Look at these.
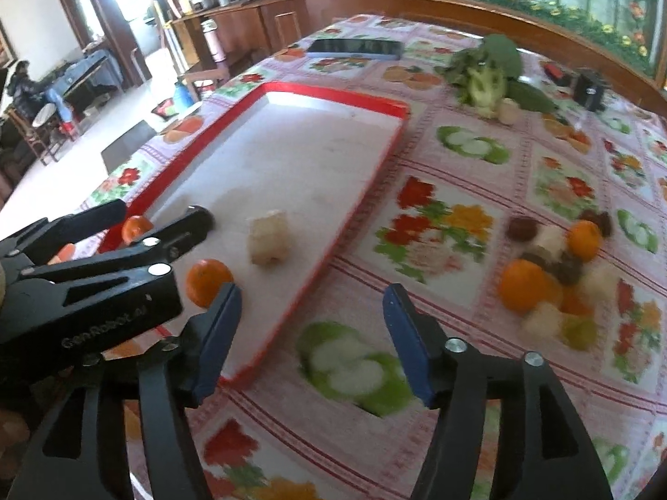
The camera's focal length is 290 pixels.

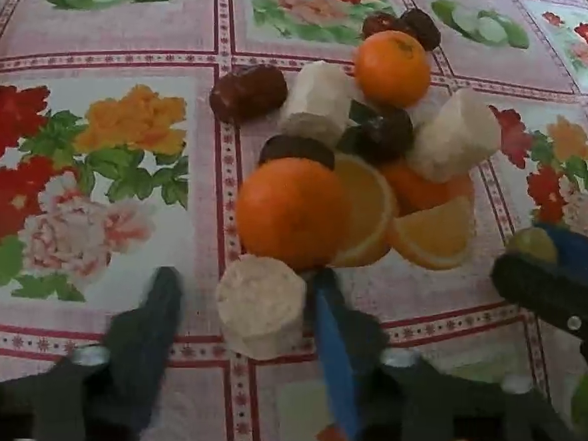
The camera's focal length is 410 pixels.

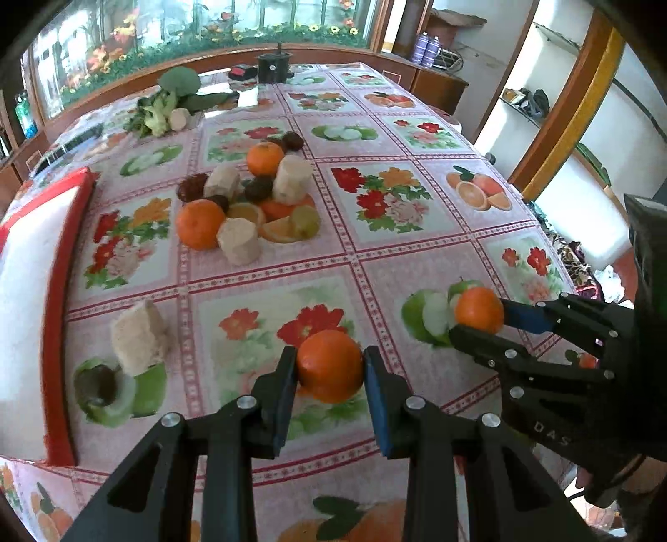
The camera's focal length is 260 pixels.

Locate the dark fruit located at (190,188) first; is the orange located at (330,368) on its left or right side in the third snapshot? right
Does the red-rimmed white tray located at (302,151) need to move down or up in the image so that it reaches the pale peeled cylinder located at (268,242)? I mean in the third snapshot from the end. down
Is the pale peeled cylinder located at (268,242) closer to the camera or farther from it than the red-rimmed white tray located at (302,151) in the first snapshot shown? closer
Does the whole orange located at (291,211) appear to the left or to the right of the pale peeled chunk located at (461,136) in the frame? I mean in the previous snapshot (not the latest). left
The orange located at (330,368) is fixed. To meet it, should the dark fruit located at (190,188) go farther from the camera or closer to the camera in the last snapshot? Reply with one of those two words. closer
